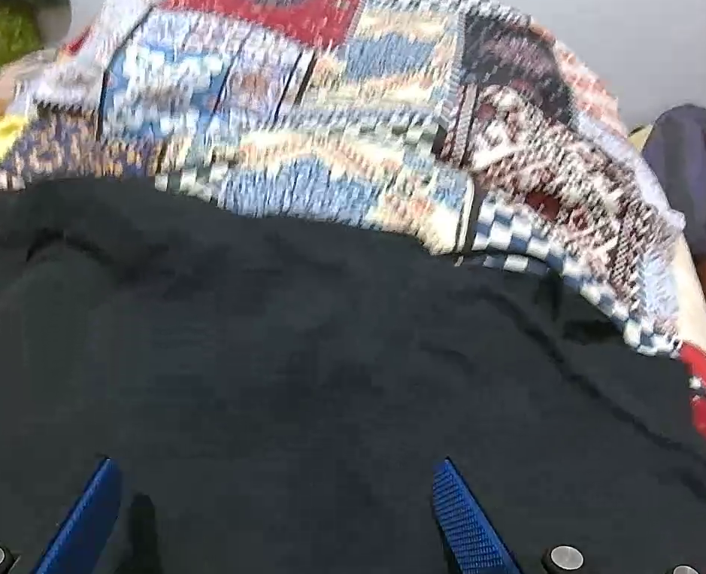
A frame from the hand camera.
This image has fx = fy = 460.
Relative to the camera, the surface at (615, 362) sits at a depth of 21cm.
The camera sees the surface at (322, 67) at a depth of 50cm.
From the lens, the surface at (443, 46) is about 50cm away.
The direct distance between the surface at (410, 4) and the surface at (615, 362) works out to 58cm.
Of the surface at (80, 347) and the surface at (410, 4), the more remote from the camera is the surface at (410, 4).
The surface at (157, 23) lies at roughly 46cm from the camera.
From where the picture was taken, the surface at (229, 101) is about 46cm away.
